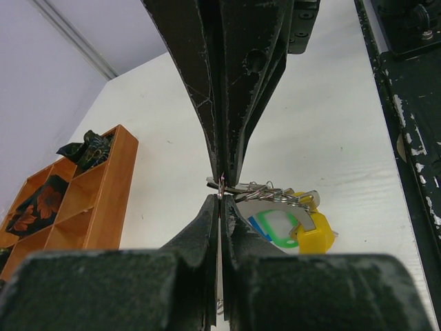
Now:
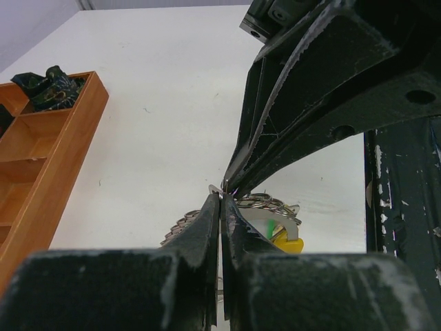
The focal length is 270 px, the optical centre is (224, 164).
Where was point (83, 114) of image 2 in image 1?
[117, 163]
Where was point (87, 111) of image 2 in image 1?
[121, 159]
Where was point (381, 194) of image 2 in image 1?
[410, 143]
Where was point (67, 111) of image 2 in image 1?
[104, 164]
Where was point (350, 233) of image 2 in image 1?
[384, 194]
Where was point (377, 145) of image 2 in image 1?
[395, 95]
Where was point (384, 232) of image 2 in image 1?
[424, 181]
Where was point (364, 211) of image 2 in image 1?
[395, 168]
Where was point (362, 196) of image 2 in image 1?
[389, 152]
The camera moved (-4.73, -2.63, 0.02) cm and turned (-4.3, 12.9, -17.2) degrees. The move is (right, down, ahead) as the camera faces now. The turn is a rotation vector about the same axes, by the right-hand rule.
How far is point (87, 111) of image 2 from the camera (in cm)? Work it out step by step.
Match in image 1: (121, 159)
Lens distortion: small
With the camera's turn undone = (121, 159) rotated by (4.3, -12.9, 17.2) degrees = (53, 93)
Parallax in x = 53 - 87 = -34 px
Pixels from centre = 53 - 224 = -171 px
Depth = (focal length · move right - pixels from centre · move ahead) / parallax = (270 · (-4.73) - (-171) · 0.02) / (-34) = (-1277.1 - (-3.42)) / (-34) = -1273.68 / (-34) = 37.5 cm
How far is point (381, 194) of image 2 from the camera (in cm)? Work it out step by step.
Match in image 1: (410, 143)
Lens distortion: small
With the camera's turn undone = (410, 143) rotated by (4.3, -12.9, 17.2) degrees = (333, 168)
Parallax in x = 333 - 381 = -48 px
Pixels from centre = 333 - 224 = 109 px
Depth = (focal length · move right - pixels from centre · move ahead) / parallax = (270 · (-4.73) - 109 · 0.02) / (-48) = (-1277.1 - 2.18) / (-48) = -1279.28 / (-48) = 26.7 cm
